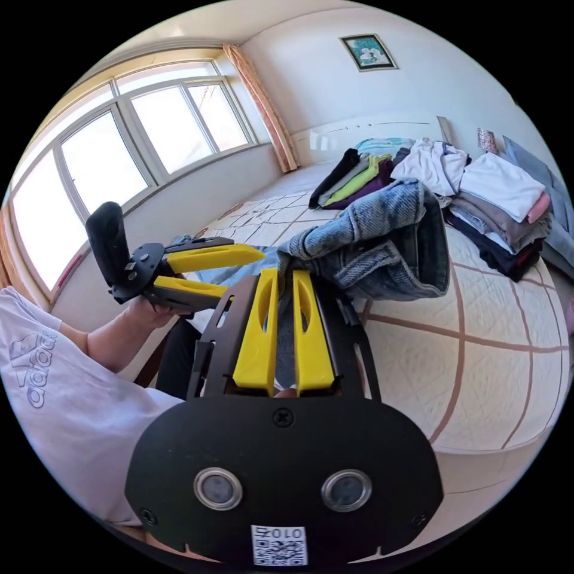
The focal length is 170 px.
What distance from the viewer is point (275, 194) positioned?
1061 millimetres

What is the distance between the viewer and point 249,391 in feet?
0.199

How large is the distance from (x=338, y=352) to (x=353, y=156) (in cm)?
64.3

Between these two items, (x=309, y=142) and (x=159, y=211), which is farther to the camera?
(x=309, y=142)

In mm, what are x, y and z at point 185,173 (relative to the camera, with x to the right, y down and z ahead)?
(-814, -966, 1003)

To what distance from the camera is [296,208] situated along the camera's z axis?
708mm

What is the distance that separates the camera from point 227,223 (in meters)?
0.968

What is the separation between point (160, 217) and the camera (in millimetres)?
940

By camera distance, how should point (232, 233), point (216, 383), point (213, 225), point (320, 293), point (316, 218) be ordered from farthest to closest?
point (213, 225), point (232, 233), point (316, 218), point (320, 293), point (216, 383)

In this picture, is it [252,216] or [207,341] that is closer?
[207,341]

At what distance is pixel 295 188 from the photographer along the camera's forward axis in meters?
1.014

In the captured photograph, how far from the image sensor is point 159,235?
0.954 meters

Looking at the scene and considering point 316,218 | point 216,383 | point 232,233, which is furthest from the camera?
point 232,233

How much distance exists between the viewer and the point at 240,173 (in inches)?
51.69

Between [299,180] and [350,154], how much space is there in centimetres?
85.9

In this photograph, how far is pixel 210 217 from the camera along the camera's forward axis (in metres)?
1.199

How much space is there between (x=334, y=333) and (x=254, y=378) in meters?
0.042

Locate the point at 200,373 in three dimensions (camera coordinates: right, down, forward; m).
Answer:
(-0.037, 0.034, 0.062)

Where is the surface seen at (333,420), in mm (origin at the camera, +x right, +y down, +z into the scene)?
(15, 41, 44)

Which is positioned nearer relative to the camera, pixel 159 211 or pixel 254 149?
pixel 159 211

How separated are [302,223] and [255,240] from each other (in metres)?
0.186

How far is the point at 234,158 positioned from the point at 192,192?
56.5 cm

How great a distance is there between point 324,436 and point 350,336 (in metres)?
0.046
